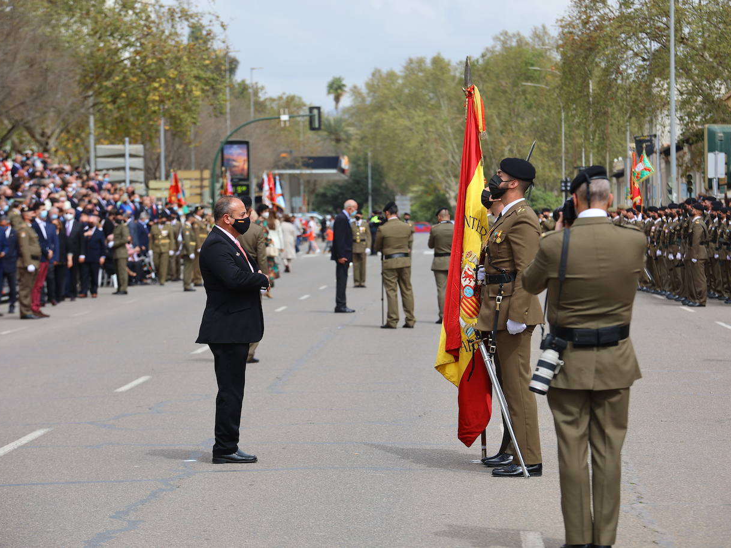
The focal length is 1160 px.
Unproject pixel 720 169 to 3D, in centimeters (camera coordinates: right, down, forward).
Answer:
(954, -282, 3125)

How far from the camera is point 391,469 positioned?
821 cm

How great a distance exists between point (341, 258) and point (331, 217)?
5002 cm

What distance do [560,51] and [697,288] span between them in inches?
950

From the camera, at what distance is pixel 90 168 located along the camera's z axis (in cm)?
5299

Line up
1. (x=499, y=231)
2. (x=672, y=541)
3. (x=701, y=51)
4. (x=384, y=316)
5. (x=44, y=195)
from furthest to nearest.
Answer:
(x=701, y=51) > (x=44, y=195) > (x=384, y=316) > (x=499, y=231) > (x=672, y=541)

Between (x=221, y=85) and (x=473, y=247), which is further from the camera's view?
(x=221, y=85)

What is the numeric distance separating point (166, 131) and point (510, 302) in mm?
61599

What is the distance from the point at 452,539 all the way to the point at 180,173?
136 ft

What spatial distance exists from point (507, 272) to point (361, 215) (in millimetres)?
19543

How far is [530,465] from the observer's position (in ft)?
26.2

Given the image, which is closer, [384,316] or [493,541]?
[493,541]

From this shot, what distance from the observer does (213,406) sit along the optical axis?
11268 millimetres

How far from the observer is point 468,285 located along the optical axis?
849cm

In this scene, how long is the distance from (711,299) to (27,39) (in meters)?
24.4

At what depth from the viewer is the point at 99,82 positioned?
156ft

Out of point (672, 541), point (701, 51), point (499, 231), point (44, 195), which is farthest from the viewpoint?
point (701, 51)

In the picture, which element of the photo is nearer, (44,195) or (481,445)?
(481,445)

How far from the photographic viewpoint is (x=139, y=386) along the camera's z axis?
12744mm

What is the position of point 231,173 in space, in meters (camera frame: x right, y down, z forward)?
(-6.10, -4.58, 53.23)

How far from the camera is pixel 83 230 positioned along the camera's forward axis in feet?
88.2

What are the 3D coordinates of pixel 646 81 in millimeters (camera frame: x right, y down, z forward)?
(9891, -6780, 40964)

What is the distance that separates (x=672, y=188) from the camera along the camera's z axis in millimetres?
37713
